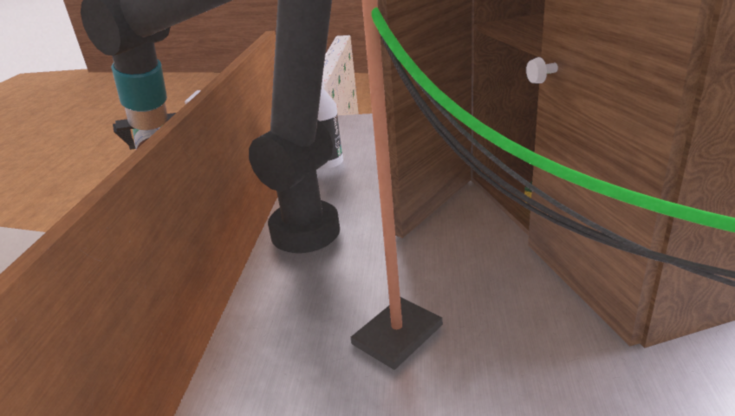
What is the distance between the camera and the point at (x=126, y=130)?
881 mm, roughly.
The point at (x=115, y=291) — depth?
Close to 569 mm.
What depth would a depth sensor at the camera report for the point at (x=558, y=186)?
Estimated at 639 mm.
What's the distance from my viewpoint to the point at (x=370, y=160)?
About 1033 mm from the camera.
